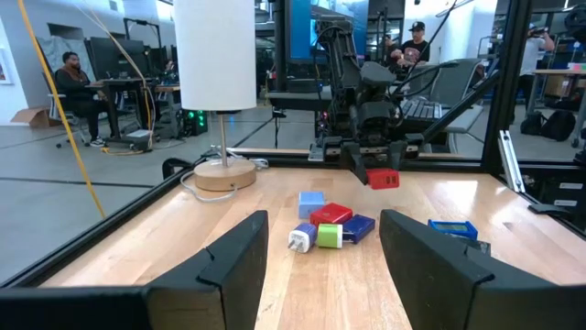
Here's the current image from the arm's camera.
Q1. How far past the fingertips, in the pointing direction, is the pale blue block near (312, 201)? Measure in centimetres. Return JSON.
A1. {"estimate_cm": 36.5}

Q2. How much farther forward along the gripper's axis is the red charger near (334, 214) than the fingertips? Measure in centimetres. Return JSON.
A2. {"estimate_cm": 31.7}

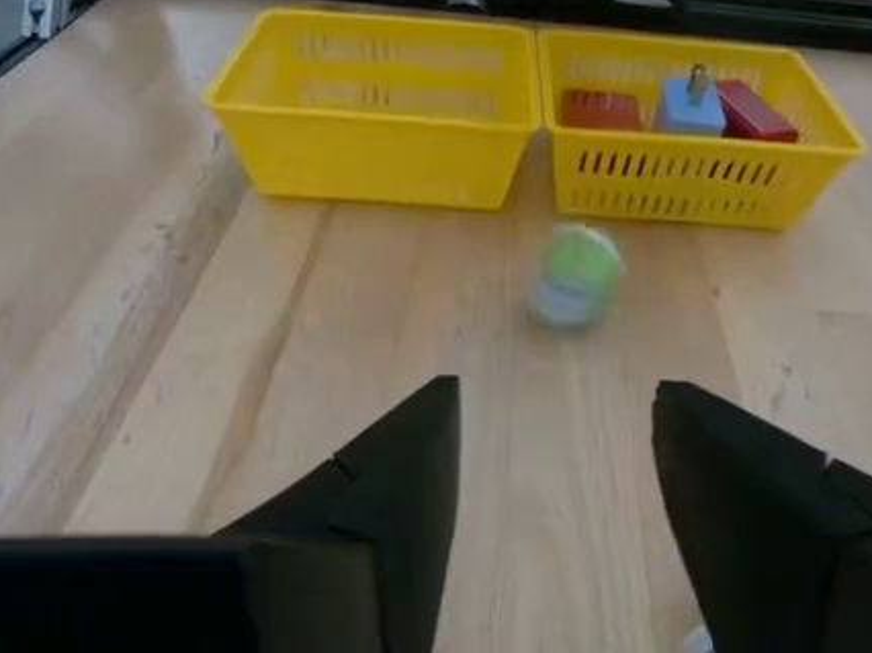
Q3. How far past the fingertips, in the pointing direction, is the red plug near (758, 121)? Measure in centimetres. Return JSON.
A3. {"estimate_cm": 24.6}

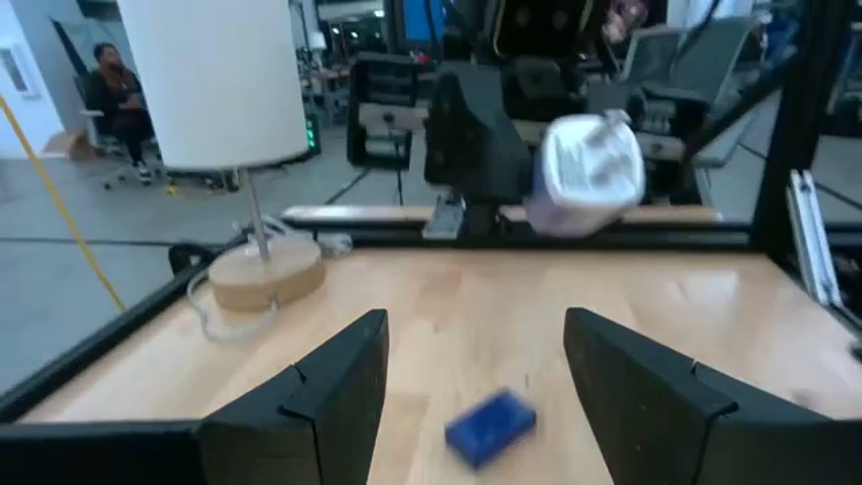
Q4. How far past the fingertips, in the pointing direction, is the blue rectangle near (494, 423)? Measure in centimetres. Return JSON.
A4. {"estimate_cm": 15.1}

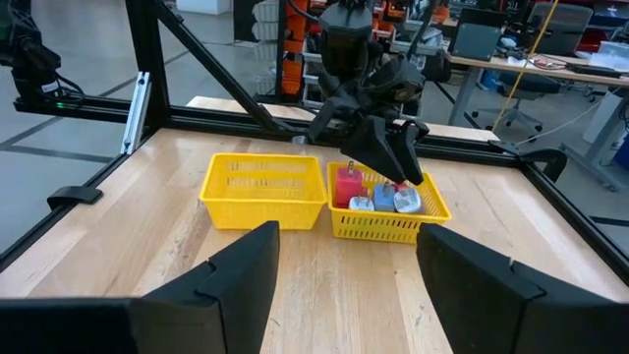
Q5. How far past the fingertips, in the pointing direction, is the yellow tray near (361, 225)? Measure in centimetres. Return JSON.
A5. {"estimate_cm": 25.3}

